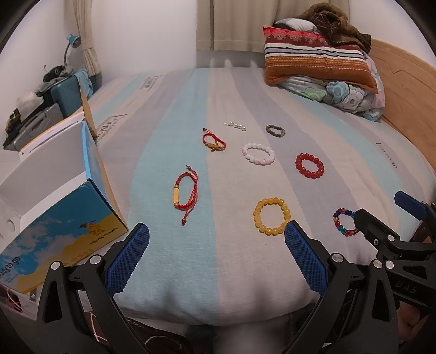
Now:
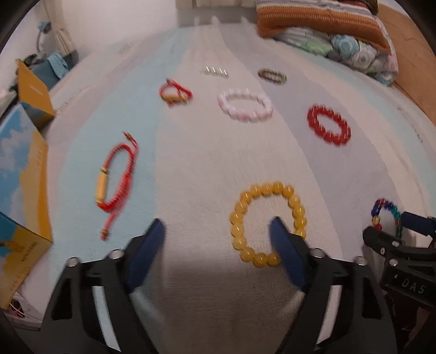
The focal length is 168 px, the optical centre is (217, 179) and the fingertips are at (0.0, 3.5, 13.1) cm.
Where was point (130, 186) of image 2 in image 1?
[196, 196]
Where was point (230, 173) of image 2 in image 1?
[252, 193]
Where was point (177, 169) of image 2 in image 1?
[223, 190]
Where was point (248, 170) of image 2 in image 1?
[261, 191]
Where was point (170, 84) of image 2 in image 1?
[208, 133]
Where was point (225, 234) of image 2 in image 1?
[251, 220]
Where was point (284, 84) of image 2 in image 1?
[283, 136]
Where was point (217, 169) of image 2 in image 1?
[244, 190]
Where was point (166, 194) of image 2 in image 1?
[218, 201]
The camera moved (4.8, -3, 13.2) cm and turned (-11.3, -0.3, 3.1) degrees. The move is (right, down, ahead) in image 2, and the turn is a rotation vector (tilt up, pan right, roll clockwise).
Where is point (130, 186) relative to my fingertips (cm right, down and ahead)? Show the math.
Match in image 1: (196, 196)
Lens distortion: too large to triangulate
Estimated depth ~ 14.1 cm
Right of the camera ~ -8.0 cm
Down from the camera ~ 0.7 cm
From the fingertips = (right, down, depth) - fingertips = (-8.0, 0.7, 14.1) - (0.0, 3.5, 13.1) = (-8.0, -2.8, 1.0) cm
Between the fingers? no
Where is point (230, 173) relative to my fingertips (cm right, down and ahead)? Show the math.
Match in image 1: (252, 193)
Lens distortion: small
Corrected for the turn = (252, 193) rotated by (11.3, 0.3, -3.1) degrees = (253, 158)
Parallax in x = 253 - 230 = 23 px
Pixels from centre = 253 - 217 = 36 px
Depth = (focal length * move right - pixels from centre * move ahead) / parallax = (168 * 4.8 - 36 * 13.2) / 23 = (806.4 - 475.2) / 23 = 331.2 / 23 = 14.4 cm
Right of the camera = (x - centre x) * depth / focal length = (230 - 217) * 14.4 / 168 = 1.1 cm
Down from the camera = (y - centre y) * depth / focal length = (173 - 179) * 14.4 / 168 = -0.5 cm
From the fingertips = (right, down, depth) - fingertips = (1.1, -0.5, 14.4) - (0.0, 3.5, 13.1) = (1.1, -4.0, 1.3) cm
Between the fingers? no
